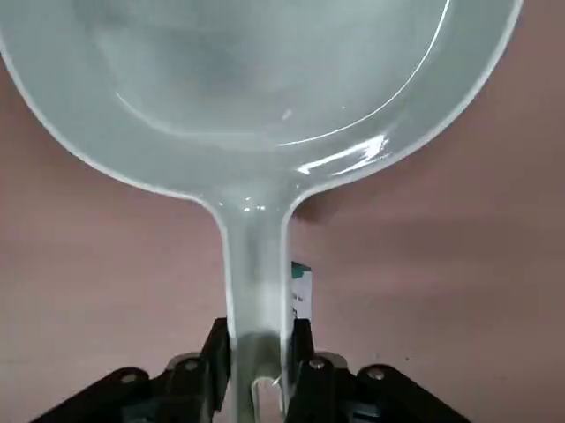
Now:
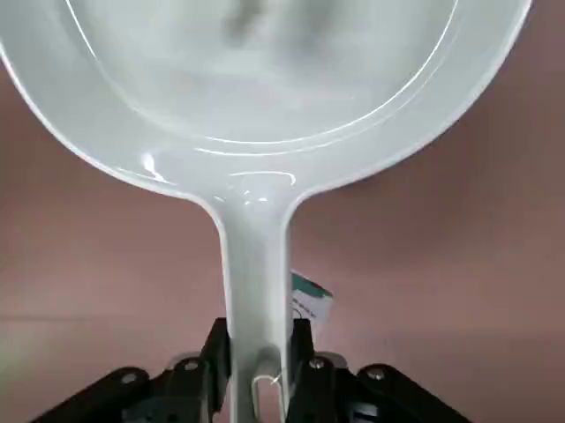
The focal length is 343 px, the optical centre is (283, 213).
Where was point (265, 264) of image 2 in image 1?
moved
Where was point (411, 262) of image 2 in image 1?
[441, 294]
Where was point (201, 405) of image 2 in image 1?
on the gripper
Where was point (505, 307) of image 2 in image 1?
[527, 329]
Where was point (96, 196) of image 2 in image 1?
[56, 234]
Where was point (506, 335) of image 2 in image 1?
[523, 351]
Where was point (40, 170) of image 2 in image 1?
out of view
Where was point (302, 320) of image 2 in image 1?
on the gripper
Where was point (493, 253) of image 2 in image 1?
[525, 283]
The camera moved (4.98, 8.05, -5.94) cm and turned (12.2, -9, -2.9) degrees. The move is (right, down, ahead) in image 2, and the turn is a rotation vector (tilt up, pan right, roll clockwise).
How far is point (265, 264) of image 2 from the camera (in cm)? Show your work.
In image 1: it moved, so can't triangulate
Estimated depth ≈ 14.7 cm
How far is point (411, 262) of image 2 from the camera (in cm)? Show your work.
In image 1: (441, 294)
Lens distortion: small
Corrected for the turn = (441, 294) rotated by (-12.2, 9, 2.9) degrees = (523, 400)
Disparity in y = 400 - 262 = 138 px
Pixels from centre = 400 - 213 = 187 px
Depth = (focal length * move down - pixels from centre * move ahead) / disparity = (343 * 8.05 - 187 * (-5.94)) / 138 = (2761.15 - (-1110.78)) / 138 = 3871.93 / 138 = 28.1 cm
